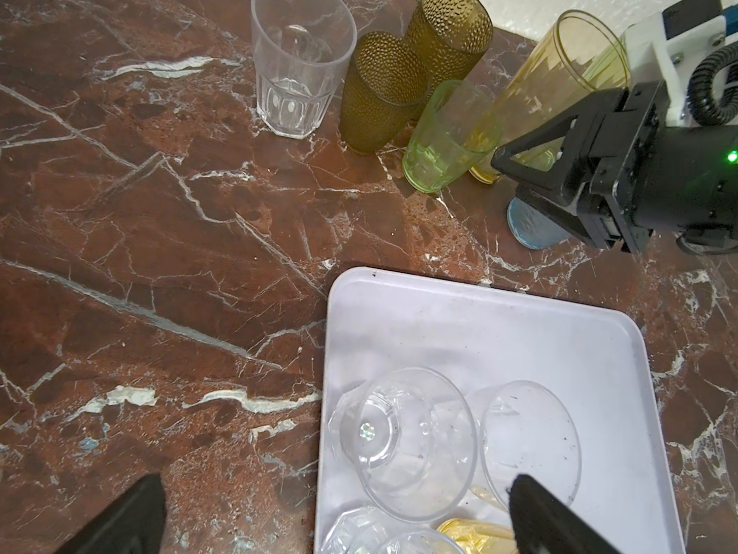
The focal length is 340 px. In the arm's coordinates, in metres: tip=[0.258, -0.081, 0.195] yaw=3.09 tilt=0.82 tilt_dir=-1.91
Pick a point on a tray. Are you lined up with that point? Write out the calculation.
Tray: at (486, 335)
Where the gripper would land if lowered straight down: (265, 447)
Error right in the image: about 0.215 m
Error up in the image: about 0.095 m
Image right, in the arm's axes = (cos(yaw), sin(yaw)) = (cos(3.09), sin(3.09)) = (-0.999, 0.052)
Image up, in the arm's axes = (-sin(yaw), cos(yaw)) = (-0.052, -0.999)
Move = error right * image right + error up * image up = 0.215 * (-0.999, 0.052) + 0.095 * (-0.052, -0.999) = (-0.220, -0.084) m
New position = tip + move = (0.258, -0.081) + (-0.220, -0.084) = (0.038, -0.165) m
Length of the move = sqrt((-0.220)^2 + (-0.084)^2) = 0.235 m
Lined up (within 0.02 m)? 0.235 >= 0.02, so no
